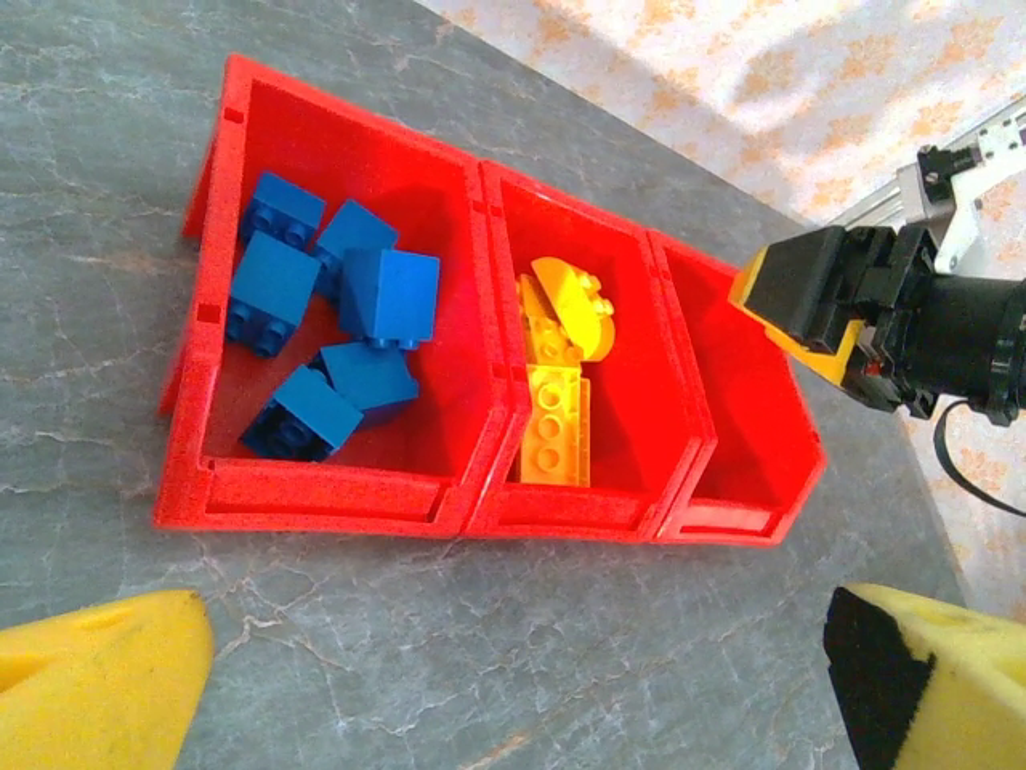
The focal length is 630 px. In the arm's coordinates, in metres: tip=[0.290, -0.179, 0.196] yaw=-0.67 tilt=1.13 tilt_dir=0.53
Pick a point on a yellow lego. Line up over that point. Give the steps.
Yellow lego: at (557, 440)
Where the gripper would land: (204, 708)
Error right in the image ≈ 0.135 m
Error up in the image ≈ 0.130 m
Image right, in the arm's axes = (cos(yaw), sin(yaw)) = (cos(-0.67), sin(-0.67)) = (0.784, -0.621)
Image up, in the arm's axes = (-sin(yaw), cos(yaw)) = (0.621, 0.784)
Move = error right × image right + error up × image up = 0.135 × (0.784, -0.621) + 0.130 × (0.621, 0.784) = (0.187, 0.018) m
Target = tip + move = (0.290, -0.179) + (0.187, 0.018) = (0.477, -0.161) m
Length of the move = √(0.187² + 0.018²) = 0.188 m
Lined up already (within 0.02 m)? 0.188 ≥ 0.02, so no
